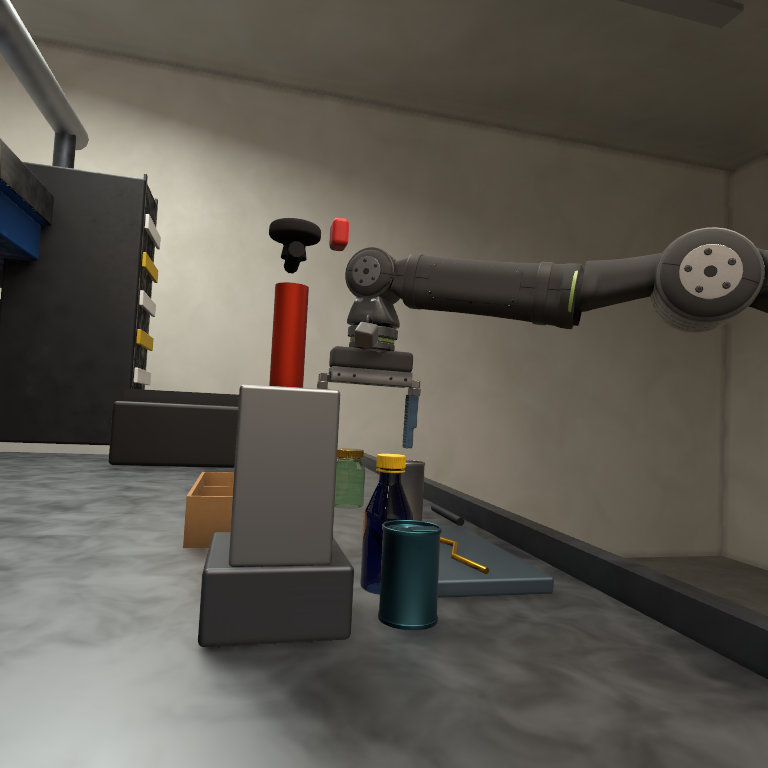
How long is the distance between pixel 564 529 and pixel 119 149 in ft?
12.168

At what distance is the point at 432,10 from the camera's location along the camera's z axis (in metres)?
2.714

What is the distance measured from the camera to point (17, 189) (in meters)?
1.500

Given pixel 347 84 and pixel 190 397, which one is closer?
pixel 190 397

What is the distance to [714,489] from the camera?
411.4 cm

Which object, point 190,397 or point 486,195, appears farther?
point 486,195

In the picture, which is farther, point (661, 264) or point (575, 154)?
point (575, 154)

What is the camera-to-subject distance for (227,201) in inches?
130.60

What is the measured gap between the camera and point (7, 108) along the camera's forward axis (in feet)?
9.986

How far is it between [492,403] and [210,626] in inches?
135.87

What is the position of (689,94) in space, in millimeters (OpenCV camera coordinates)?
(1839, -1743, 3297)

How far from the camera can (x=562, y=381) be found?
3832mm

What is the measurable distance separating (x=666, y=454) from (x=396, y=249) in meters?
2.474

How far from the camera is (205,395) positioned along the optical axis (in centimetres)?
134.0

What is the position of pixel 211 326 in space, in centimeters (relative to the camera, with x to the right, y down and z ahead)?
(-103.0, -34.3, 326.8)

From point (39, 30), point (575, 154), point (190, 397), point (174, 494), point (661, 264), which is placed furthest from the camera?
point (575, 154)

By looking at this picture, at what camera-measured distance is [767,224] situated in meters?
3.908

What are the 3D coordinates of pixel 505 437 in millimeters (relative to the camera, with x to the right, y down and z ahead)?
(823, 363, 3710)

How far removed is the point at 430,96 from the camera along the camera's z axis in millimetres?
3451

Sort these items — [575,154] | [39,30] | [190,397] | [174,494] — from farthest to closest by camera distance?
[575,154] > [39,30] > [190,397] > [174,494]

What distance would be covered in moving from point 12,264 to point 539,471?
3.181 m

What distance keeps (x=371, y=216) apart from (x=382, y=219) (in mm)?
74

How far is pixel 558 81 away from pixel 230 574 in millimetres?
3635
